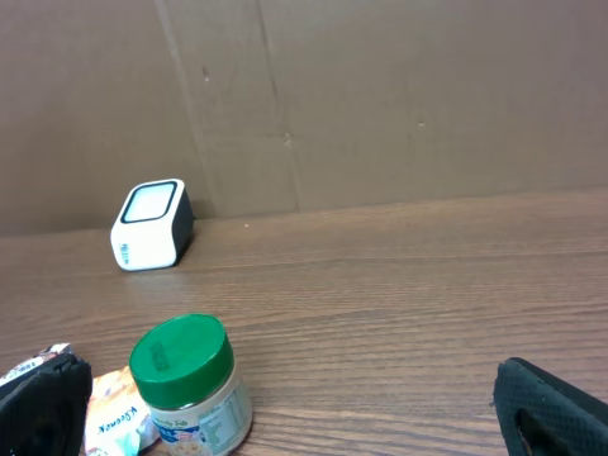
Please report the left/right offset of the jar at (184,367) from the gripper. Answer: Left 7.3 cm.
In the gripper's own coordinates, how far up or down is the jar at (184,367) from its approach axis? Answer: Down 11.4 cm.
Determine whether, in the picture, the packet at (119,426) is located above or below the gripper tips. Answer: Below.
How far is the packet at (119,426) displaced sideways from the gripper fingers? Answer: Left 13.1 cm.
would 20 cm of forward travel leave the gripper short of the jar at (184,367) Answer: No.
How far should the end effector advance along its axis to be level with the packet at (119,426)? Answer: About 13.4 cm.
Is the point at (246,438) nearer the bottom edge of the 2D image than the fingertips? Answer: Yes.
